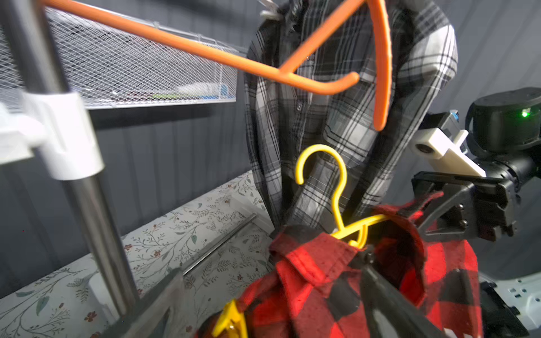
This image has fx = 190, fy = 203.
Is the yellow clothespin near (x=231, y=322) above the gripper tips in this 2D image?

No

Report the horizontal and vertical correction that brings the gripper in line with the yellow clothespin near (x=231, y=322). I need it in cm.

Left 3.2 centimeters / down 8.9 centimeters

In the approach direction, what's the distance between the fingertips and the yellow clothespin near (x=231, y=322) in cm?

2.4 centimeters

